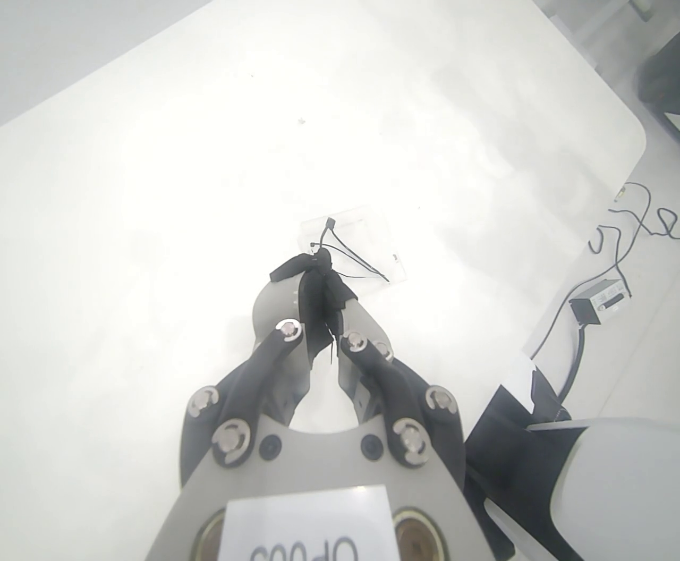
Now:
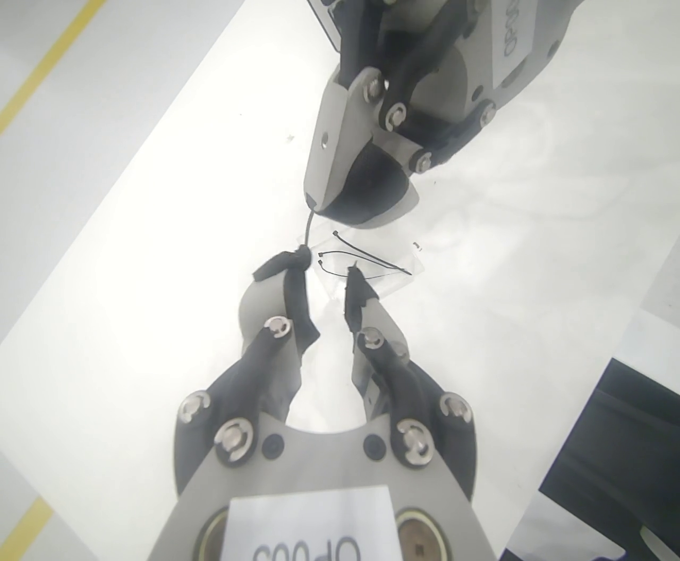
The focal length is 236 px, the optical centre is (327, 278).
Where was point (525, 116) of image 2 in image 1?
[488, 177]
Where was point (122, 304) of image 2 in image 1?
[51, 246]
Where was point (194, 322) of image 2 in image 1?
[154, 287]
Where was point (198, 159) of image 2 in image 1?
[194, 106]
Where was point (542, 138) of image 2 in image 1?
[496, 198]
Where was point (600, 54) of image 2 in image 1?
[538, 150]
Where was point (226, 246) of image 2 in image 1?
[211, 210]
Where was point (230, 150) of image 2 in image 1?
[234, 109]
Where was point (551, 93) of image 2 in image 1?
[507, 166]
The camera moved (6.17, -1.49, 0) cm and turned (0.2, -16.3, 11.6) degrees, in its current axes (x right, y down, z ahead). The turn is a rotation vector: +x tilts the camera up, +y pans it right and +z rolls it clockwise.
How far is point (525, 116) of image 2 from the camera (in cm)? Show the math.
Match in image 1: (488, 177)
Lens distortion: small
With the camera's turn undone = (488, 177) rotated by (-0.2, 16.3, -11.6) degrees = (579, 103)
Parallax in x = 579 - 525 = 54 px
Pixels from centre = 579 - 327 = 252 px
Depth = (focal length × move right - pixels from centre × move ahead) / parallax = (236 × 6.17 - 252 × 0) / 54 = (1456.12 - 0) / 54 = 1456.12 / 54 = 27.0 cm
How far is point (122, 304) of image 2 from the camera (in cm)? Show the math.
Match in image 1: (51, 246)
Lens distortion: small
With the camera's turn undone = (51, 246) rotated by (-0.2, 16.3, -11.6) degrees = (172, 292)
Parallax in x = 172 - 122 = 50 px
Pixels from centre = 172 - 327 = -155 px
Depth = (focal length × move right - pixels from centre × move ahead) / parallax = (236 × 6.17 - (-155) × 0) / 50 = (1456.12 - 0) / 50 = 1456.12 / 50 = 29.1 cm
